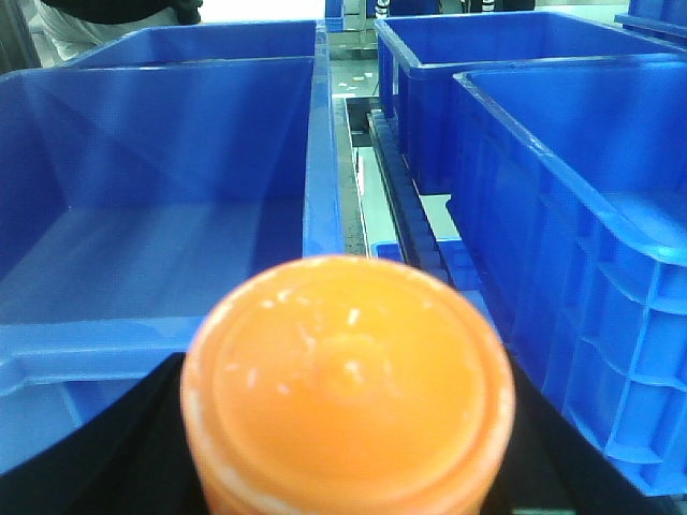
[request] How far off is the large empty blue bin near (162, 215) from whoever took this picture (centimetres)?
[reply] Somewhere near 62.5 centimeters.
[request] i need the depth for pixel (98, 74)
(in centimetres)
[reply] Roughly 57.1 centimeters.
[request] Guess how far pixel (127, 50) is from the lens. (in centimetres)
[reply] The depth is 80.4 centimeters.
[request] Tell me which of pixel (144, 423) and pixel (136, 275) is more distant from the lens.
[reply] Looks like pixel (136, 275).
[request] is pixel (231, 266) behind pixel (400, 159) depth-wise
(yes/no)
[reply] No
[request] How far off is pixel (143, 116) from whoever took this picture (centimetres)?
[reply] Approximately 59.6 centimeters.
